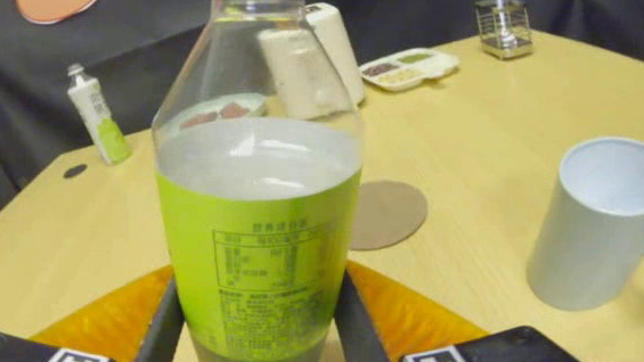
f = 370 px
Measured in 3D, the distance from the spot at pixel <402, 2> to the spot at pixel <10, 82> is 995mm.
The depth of the spot at pixel <66, 98> is 709mm.
Looking at the spot at pixel <130, 25> and the wooden table at <503, 147>, the one further back is the spot at pixel <130, 25>.
Measured in 3D, the distance from the spot at pixel <238, 32> to the wooden table at <503, 147> is 356mm.
